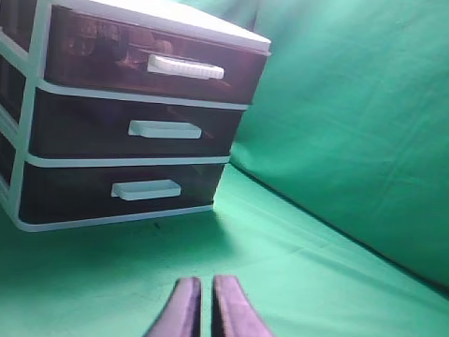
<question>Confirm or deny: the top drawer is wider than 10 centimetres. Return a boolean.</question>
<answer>False</answer>
